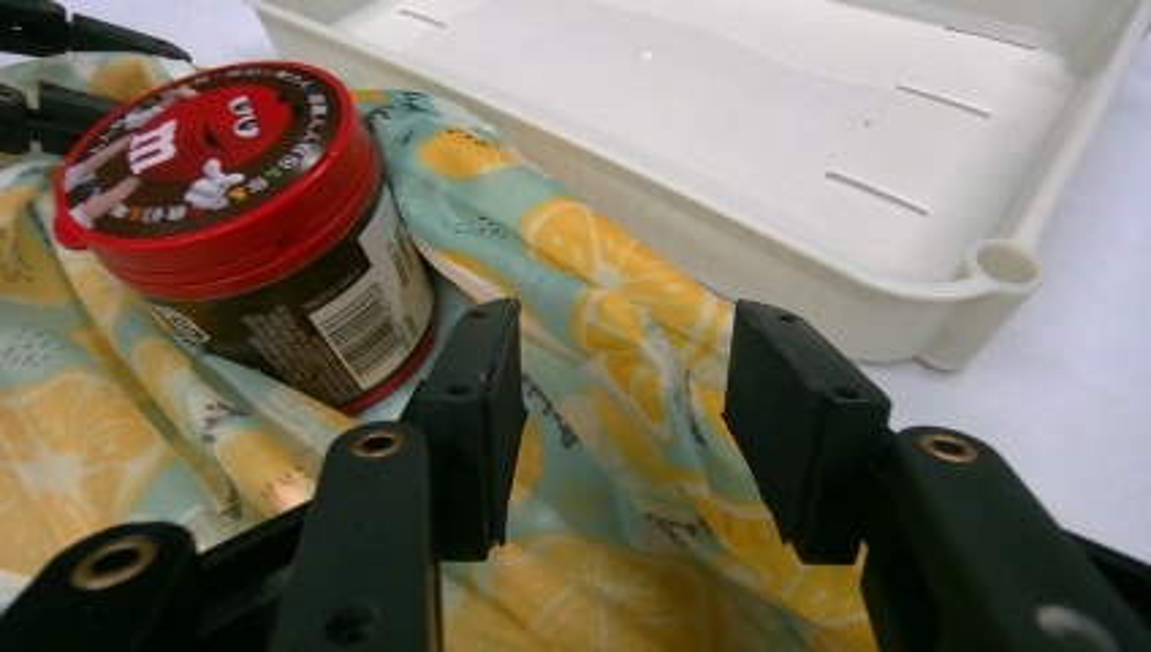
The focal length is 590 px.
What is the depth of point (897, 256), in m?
0.183
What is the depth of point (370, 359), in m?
0.156
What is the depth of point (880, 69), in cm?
23.9
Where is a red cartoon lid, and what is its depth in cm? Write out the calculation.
Location: (221, 167)
Opposite edges: (63, 242), (352, 111)
Span in the image = √((352 − 63)² + (242 − 111)²) = 317 px
Real span ≈ 6.4 cm
Distance = focal length × real span / span in the image = 590 × 6.4 / 317 = 11.9 cm
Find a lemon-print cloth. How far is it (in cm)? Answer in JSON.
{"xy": [644, 563], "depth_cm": 13.3}
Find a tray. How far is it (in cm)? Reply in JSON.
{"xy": [829, 145], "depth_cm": 21.5}
